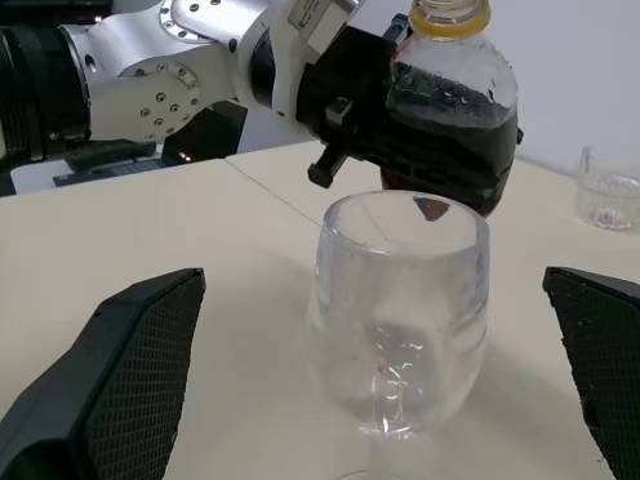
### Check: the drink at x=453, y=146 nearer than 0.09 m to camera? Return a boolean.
False

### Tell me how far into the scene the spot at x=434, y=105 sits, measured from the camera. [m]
That's 0.216 m.

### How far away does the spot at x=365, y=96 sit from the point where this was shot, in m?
0.232 m, roughly.

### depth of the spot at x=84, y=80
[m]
Roughly 0.253 m from the viewpoint.

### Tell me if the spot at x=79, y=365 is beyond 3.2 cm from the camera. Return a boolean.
True

